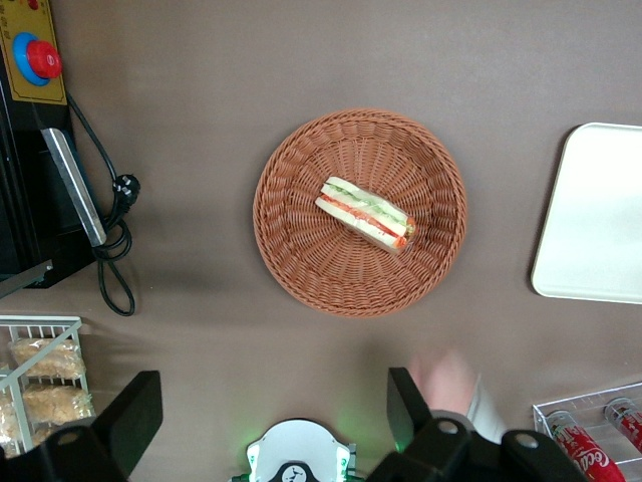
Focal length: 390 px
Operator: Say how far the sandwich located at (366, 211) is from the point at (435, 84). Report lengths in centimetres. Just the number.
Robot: 21.1
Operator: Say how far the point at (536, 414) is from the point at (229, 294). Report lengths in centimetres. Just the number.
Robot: 57.5
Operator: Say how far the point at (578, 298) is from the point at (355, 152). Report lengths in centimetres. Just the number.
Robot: 43.0
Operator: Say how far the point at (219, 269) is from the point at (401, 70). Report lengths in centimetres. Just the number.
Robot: 40.0
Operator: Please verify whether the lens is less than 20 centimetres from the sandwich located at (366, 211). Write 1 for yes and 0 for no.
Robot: 0
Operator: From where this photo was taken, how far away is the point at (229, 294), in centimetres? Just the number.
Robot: 63.2
